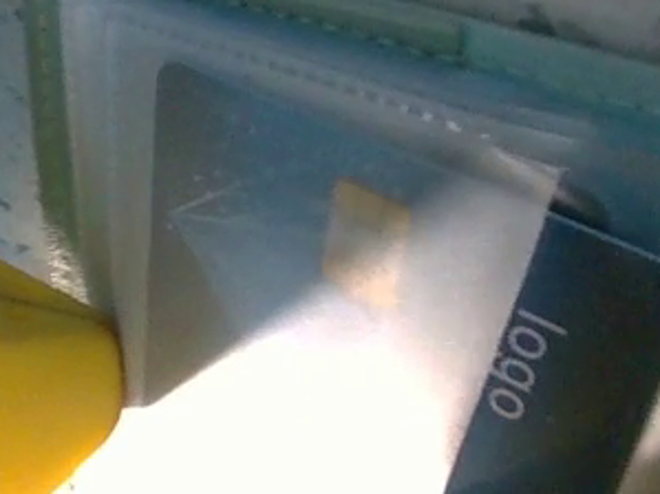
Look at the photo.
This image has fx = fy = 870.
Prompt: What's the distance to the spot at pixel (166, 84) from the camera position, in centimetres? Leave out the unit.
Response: 9.4

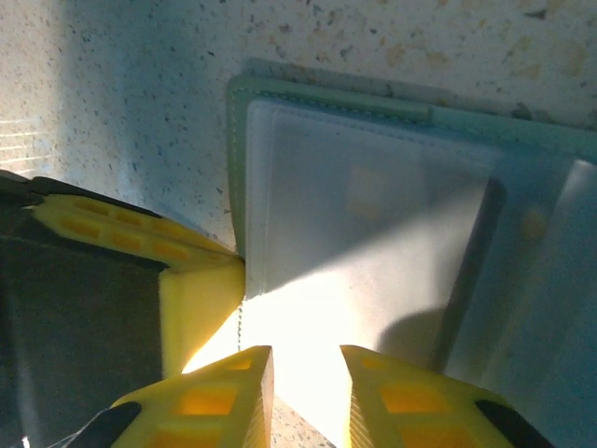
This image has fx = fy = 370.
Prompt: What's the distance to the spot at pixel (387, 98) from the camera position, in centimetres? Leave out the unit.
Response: 7.8

